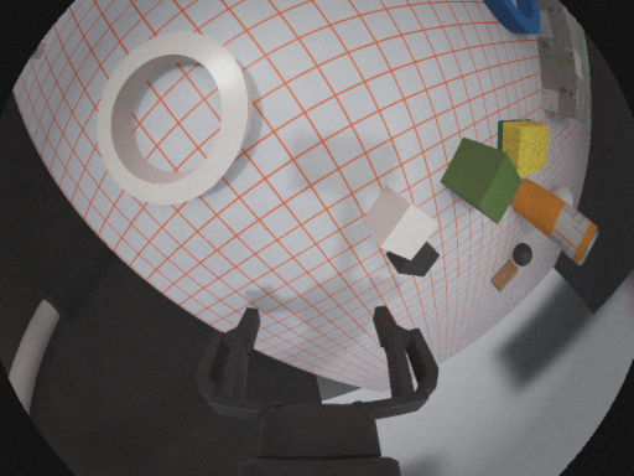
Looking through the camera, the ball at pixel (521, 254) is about 24 centimeters away.
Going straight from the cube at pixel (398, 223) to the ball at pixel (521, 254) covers 32 centimeters.
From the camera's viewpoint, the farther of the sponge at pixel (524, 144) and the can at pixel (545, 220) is the can.
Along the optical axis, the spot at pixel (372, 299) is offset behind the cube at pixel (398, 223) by 10 centimeters.
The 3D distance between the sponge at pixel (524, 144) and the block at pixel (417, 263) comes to 17 centimeters.
